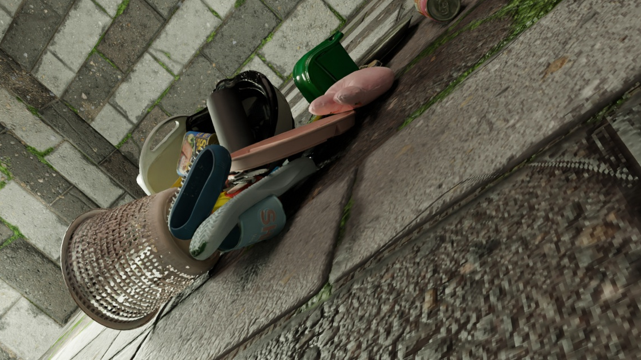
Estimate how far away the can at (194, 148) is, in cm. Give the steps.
Edge pixels: (215, 134), (177, 173)
Physical size parallel to the image plane ≈ 11.1 cm
Apparent size = √((215 - 177)² + (173 - 134)²) = 54 px
Focal length ≈ 520 px
Distance from the camera = focal length × physical size / apparent size = 520 × 11.1 / 54 = 106.9 cm
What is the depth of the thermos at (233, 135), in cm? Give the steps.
Edge pixels: (210, 94), (234, 171)
Physical size parallel to the image plane ≈ 14.9 cm
Apparent size = √((234 - 210)² + (171 - 94)²) = 81 px
Distance from the camera = focal length × physical size / apparent size = 520 × 14.9 / 81 = 95.7 cm
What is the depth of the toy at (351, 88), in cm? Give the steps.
Edge pixels: (310, 113), (393, 72)
Physical size parallel to the image plane ≈ 14.4 cm
Apparent size = √((393 - 310)² + (113 - 72)²) = 93 px
Distance from the camera = focal length × physical size / apparent size = 520 × 14.4 / 93 = 80.5 cm
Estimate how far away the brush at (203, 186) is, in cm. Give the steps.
Edge pixels: (221, 145), (176, 238)
Physical size parallel to the image plane ≈ 14.4 cm
Apparent size = √((221 - 176)² + (238 - 145)²) = 103 px
Distance from the camera = focal length × physical size / apparent size = 520 × 14.4 / 103 = 72.7 cm
